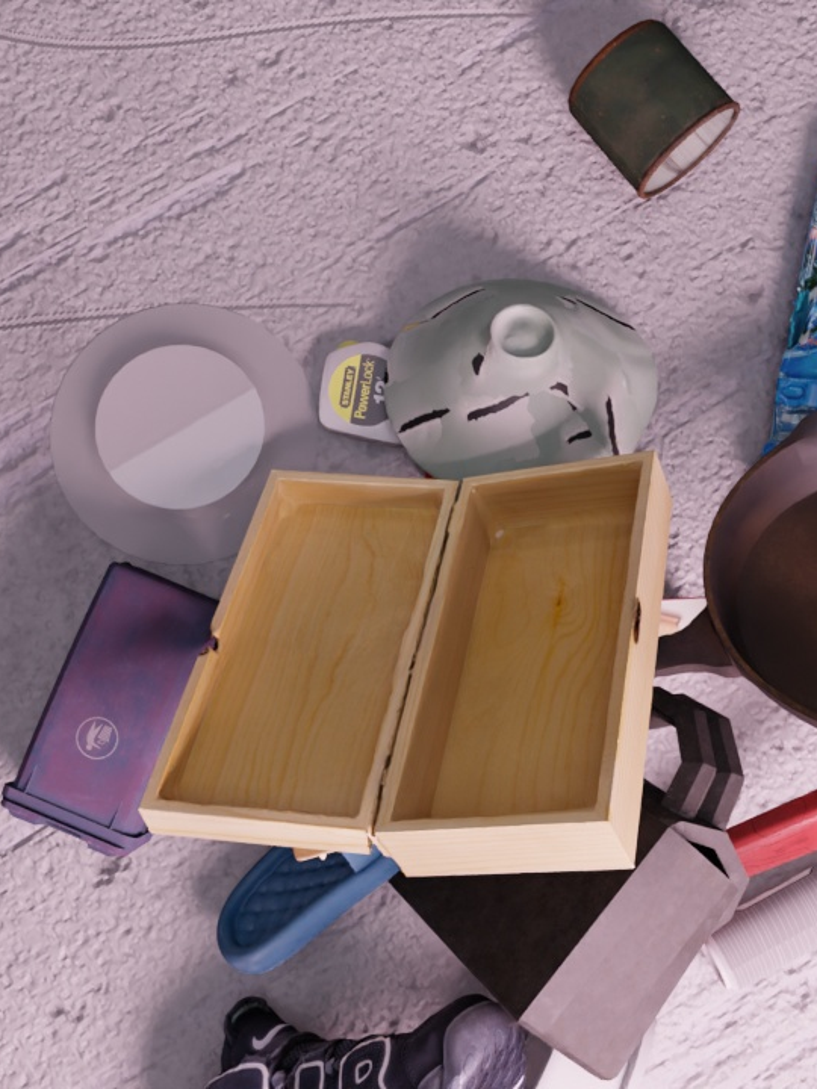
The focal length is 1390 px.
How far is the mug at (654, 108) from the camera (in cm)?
91.2
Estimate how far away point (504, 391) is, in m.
0.829
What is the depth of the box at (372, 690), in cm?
76.3
